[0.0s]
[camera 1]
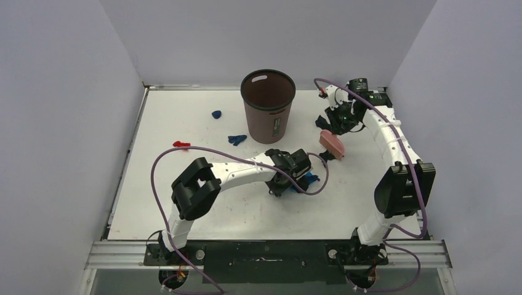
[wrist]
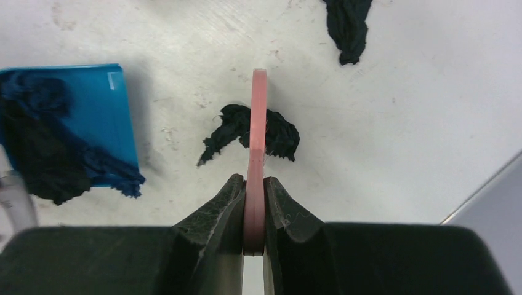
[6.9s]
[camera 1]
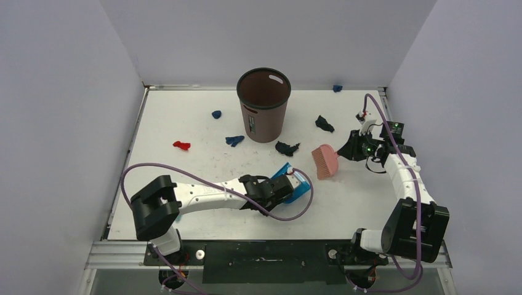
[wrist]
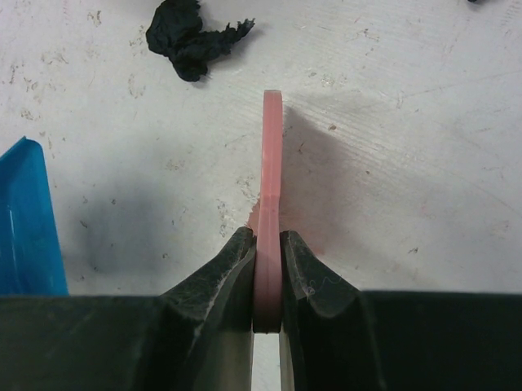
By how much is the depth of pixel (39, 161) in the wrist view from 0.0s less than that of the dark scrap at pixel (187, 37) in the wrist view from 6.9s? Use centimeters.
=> 4.3
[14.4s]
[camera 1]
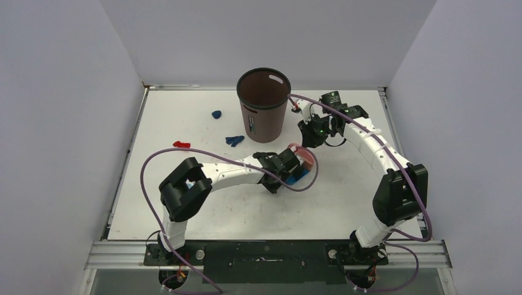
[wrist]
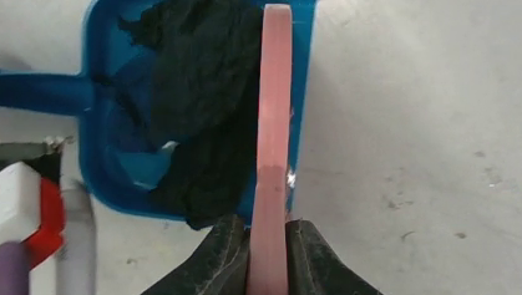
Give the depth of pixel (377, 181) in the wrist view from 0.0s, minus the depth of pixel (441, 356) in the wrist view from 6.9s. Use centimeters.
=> 31.0
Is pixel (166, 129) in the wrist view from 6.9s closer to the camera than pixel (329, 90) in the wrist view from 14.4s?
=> no
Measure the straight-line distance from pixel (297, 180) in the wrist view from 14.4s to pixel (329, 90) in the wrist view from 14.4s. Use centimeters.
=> 5.2
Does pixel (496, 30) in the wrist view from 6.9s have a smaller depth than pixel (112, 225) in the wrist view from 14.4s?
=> yes
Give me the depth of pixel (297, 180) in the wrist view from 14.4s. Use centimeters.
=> 29.2
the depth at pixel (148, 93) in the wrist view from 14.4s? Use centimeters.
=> 27.0
